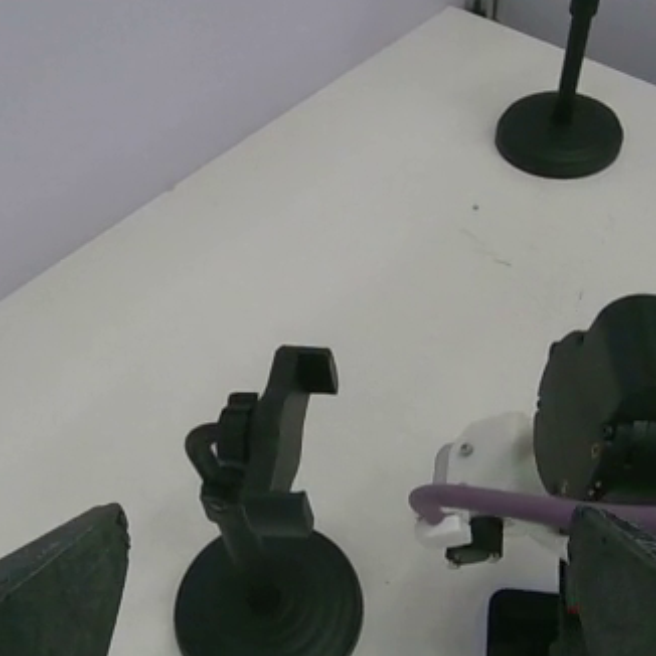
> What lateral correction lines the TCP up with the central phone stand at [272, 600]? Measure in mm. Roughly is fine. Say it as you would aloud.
left forty-six millimetres
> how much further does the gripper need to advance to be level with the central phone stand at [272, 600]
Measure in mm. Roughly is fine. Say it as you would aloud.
one hundred thirty-three millimetres
